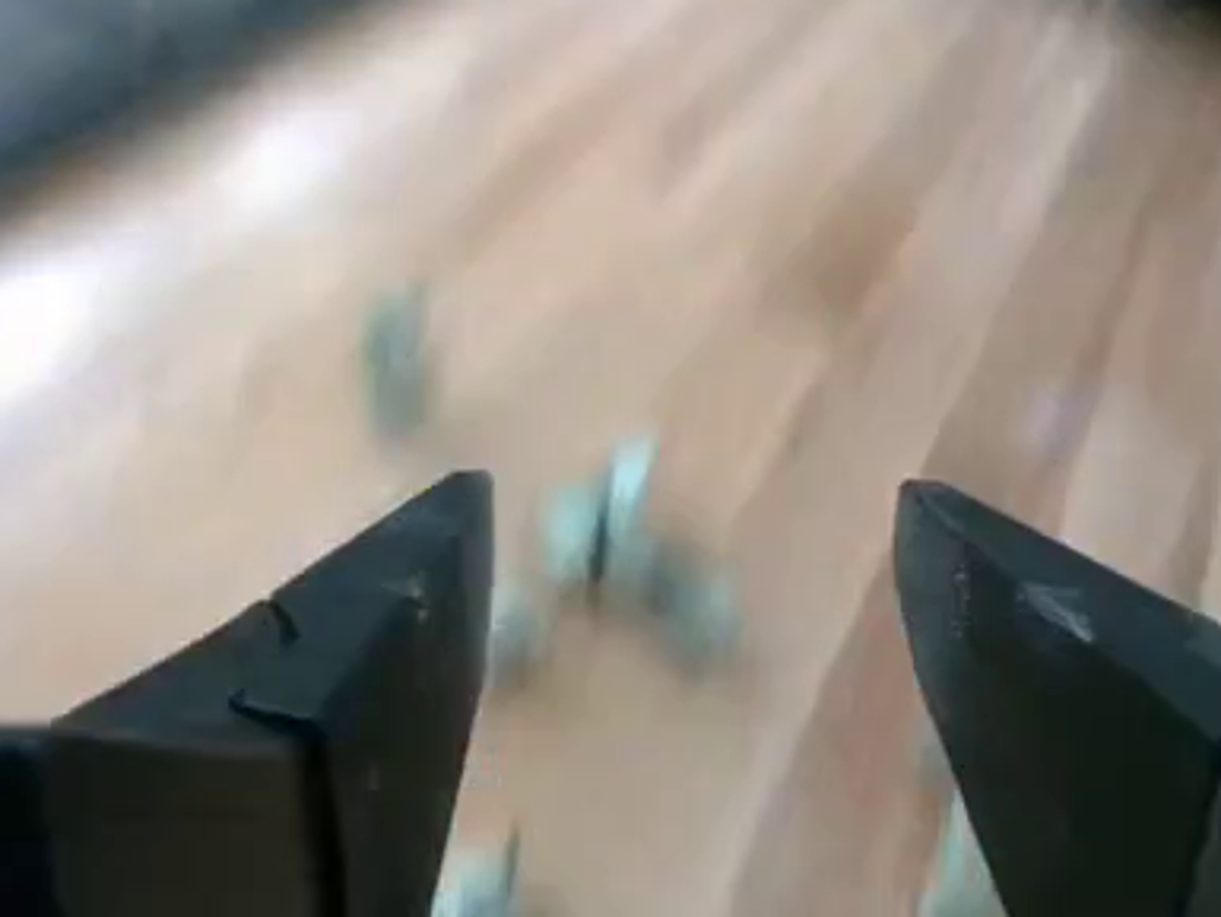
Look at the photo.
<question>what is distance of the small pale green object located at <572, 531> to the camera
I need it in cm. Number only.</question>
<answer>28.5</answer>
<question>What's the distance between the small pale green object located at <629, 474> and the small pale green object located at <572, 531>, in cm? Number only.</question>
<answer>2.6</answer>
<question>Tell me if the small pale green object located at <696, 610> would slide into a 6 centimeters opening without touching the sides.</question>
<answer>Yes</answer>
